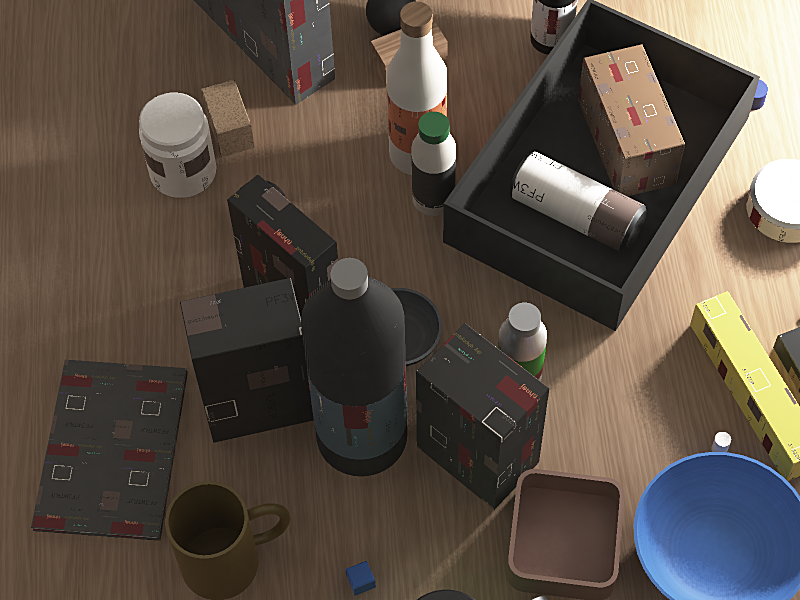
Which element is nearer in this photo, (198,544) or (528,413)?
(528,413)

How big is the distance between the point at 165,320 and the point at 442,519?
1.145 ft

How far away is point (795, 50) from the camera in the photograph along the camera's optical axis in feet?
6.17

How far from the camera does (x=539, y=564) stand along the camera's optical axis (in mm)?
1593

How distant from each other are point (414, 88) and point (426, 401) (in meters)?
0.33

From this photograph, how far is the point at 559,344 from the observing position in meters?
1.71

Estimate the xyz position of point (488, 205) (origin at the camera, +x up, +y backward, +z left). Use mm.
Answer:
(98, -1784, -92)

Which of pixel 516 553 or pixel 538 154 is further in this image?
pixel 538 154

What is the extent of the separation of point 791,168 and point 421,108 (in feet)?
1.27

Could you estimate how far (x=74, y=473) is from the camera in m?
1.64

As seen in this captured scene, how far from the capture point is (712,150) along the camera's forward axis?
68.01 inches

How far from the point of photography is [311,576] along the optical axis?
1.59m

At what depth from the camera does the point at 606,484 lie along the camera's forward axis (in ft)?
5.25

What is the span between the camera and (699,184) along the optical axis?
175.0 centimetres

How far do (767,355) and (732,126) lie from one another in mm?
257

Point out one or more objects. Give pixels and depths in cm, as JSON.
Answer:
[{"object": "book", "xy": [110, 450], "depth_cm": 164.8}, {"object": "can", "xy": [578, 201], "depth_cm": 172.7}]

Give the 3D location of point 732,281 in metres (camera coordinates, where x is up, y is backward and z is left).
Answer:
(0.019, -1.740, -0.336)

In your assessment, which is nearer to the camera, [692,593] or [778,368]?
[692,593]
